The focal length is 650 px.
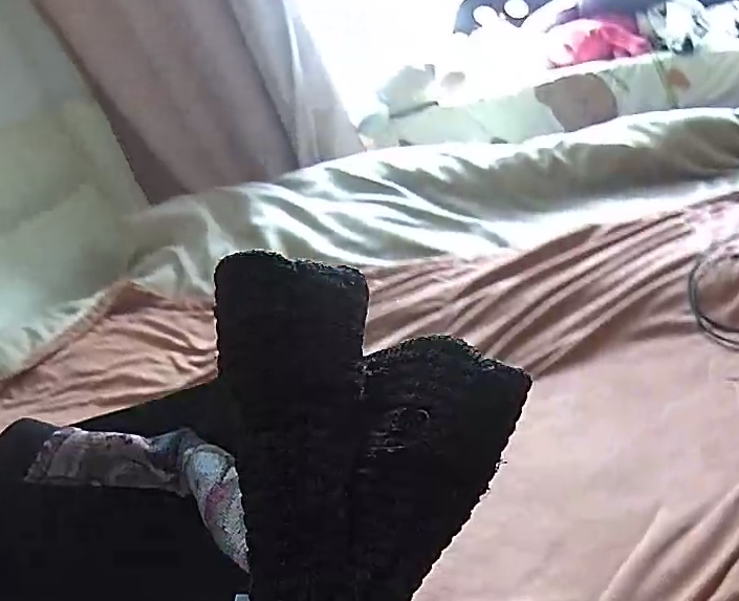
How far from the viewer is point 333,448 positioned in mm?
80

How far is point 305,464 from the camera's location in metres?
0.08

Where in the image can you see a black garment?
(47, 585)

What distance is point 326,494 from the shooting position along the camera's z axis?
78mm

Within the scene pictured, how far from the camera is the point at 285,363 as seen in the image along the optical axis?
0.266ft

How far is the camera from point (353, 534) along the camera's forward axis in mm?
81

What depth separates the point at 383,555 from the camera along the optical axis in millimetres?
82
